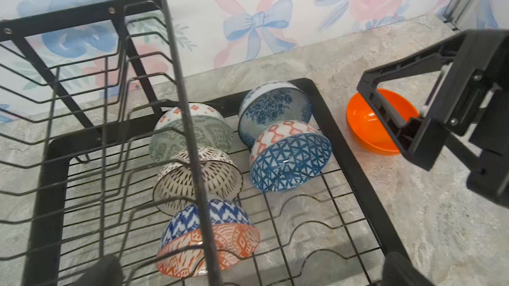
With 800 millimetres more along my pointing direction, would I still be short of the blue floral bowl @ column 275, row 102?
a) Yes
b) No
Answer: b)
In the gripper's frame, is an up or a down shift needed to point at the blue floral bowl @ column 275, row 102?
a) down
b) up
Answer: a)
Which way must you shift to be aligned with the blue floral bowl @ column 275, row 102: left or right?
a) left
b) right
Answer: b)
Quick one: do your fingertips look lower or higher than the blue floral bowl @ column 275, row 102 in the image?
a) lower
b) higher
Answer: a)
